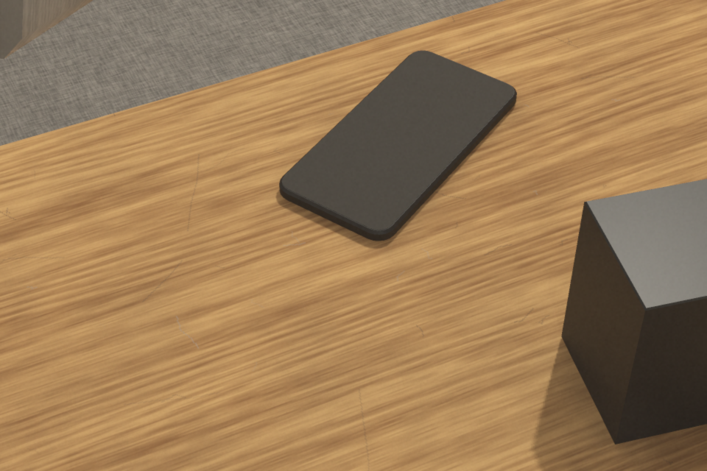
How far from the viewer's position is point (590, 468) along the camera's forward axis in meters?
0.713

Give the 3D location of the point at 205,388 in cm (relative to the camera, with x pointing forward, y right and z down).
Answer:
(74.4, -7.3, 7.6)

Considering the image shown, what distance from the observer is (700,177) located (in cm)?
86.0

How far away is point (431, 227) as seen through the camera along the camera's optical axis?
0.827m

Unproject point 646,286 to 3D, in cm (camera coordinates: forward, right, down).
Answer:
(66.4, 13.0, 2.3)

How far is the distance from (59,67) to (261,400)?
47.99 inches

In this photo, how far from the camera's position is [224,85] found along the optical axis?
913mm

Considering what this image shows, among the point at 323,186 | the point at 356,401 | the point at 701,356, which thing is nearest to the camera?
the point at 701,356

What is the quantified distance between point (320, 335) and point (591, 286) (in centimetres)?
14.5

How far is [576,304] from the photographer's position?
0.740 metres

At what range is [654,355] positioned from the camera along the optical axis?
0.680 m

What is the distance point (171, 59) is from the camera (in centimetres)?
189.2

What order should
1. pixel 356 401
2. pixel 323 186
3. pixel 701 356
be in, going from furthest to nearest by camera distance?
pixel 323 186, pixel 356 401, pixel 701 356

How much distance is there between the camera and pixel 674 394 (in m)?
0.706

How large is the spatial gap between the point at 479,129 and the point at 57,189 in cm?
24.5

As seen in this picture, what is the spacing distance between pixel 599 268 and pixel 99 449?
0.828 ft

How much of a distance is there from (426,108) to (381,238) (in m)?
0.108

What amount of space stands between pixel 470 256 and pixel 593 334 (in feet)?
0.357

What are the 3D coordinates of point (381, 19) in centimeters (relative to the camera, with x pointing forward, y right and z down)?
(195.8, 3.7, -28.3)

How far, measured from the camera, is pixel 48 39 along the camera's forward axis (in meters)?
1.918

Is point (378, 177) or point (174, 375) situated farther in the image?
point (378, 177)

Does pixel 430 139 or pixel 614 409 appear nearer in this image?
pixel 614 409
